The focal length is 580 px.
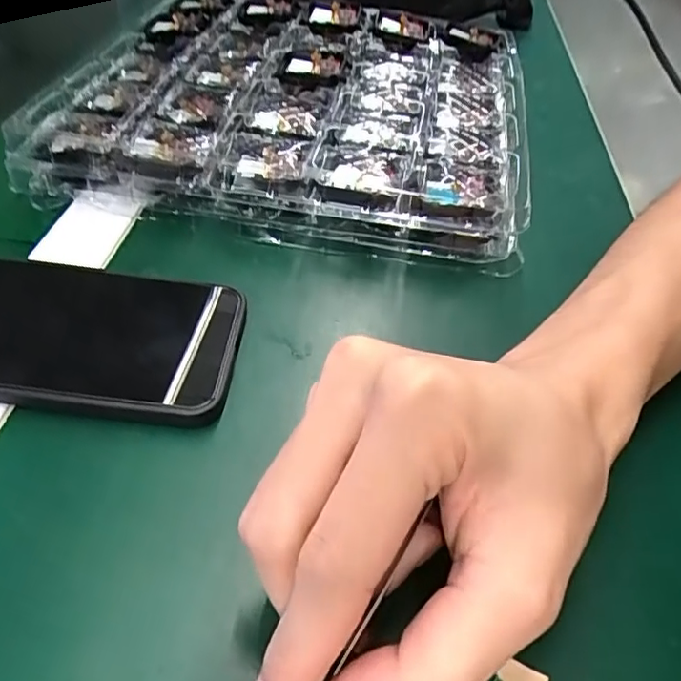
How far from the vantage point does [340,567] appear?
137 millimetres

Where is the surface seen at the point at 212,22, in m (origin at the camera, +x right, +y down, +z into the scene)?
(-0.100, -0.247, 0.447)

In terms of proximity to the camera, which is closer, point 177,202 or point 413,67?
point 177,202

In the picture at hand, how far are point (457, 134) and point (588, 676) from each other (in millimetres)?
287

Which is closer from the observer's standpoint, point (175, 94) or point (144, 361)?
point (144, 361)

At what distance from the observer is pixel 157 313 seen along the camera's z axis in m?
0.264

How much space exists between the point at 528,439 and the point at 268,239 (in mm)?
206

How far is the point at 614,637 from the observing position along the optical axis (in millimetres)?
191

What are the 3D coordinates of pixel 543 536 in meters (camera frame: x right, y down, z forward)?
(0.053, 0.052, 0.153)

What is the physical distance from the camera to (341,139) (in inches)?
13.31

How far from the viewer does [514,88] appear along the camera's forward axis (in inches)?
15.11

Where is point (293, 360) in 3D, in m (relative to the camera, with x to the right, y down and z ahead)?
(-0.022, 0.009, 0.266)

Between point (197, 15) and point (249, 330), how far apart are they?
11.70 inches

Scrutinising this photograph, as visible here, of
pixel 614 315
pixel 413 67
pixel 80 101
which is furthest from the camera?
pixel 413 67

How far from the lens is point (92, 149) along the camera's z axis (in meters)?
0.321

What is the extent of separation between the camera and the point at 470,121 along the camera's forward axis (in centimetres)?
37.0

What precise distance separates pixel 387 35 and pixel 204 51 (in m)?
0.144

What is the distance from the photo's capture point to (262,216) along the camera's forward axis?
12.52 inches

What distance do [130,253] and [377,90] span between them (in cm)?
20.6

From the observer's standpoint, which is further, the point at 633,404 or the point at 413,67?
the point at 413,67

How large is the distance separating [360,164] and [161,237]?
0.119 m

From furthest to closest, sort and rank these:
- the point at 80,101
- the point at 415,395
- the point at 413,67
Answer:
1. the point at 413,67
2. the point at 80,101
3. the point at 415,395

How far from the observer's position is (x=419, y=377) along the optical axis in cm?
14.4
